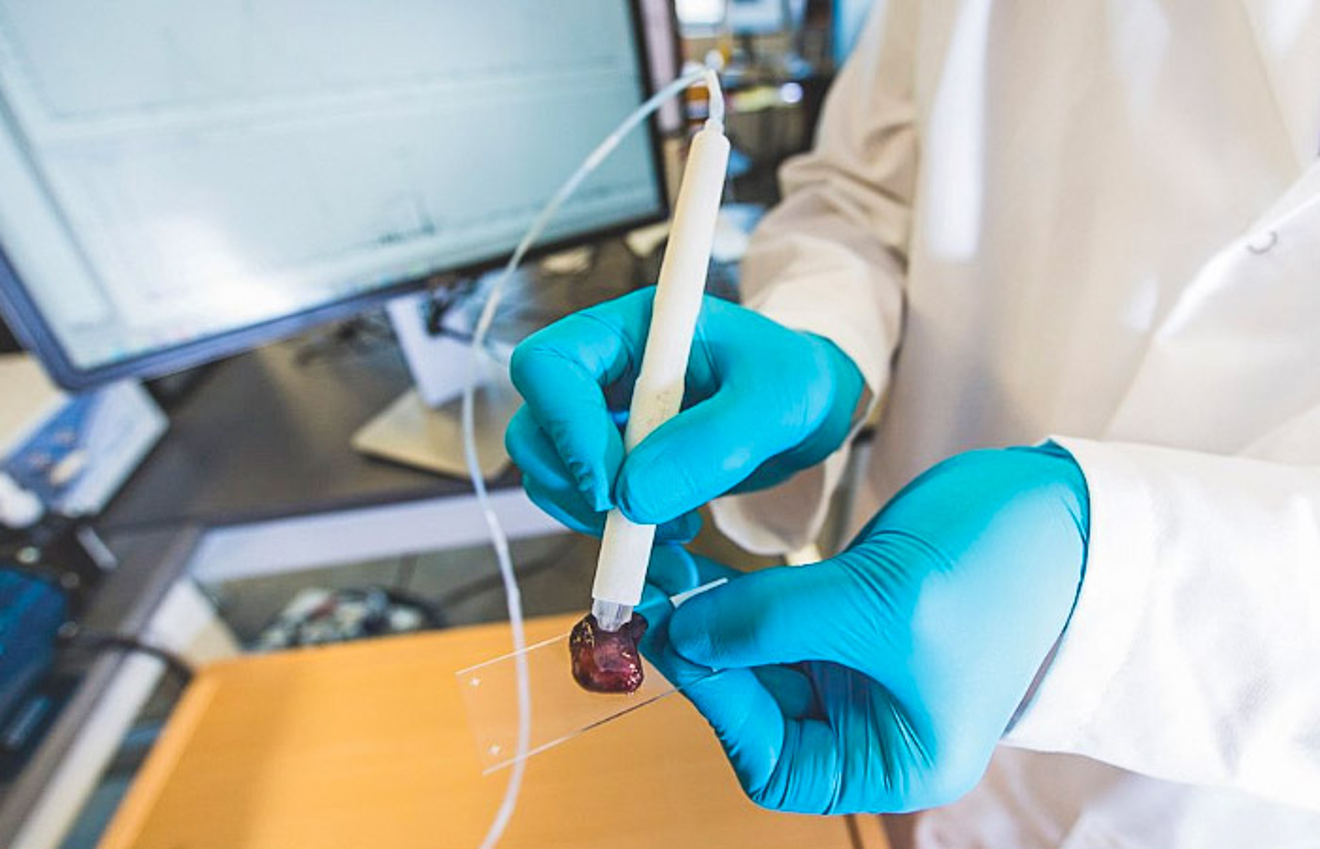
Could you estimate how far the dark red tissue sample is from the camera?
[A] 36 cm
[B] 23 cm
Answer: [B]
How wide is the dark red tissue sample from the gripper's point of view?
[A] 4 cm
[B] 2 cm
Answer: [B]
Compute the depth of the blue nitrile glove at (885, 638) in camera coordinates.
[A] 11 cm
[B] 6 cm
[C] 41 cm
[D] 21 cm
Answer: [D]
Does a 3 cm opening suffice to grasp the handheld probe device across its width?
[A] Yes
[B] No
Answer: [A]
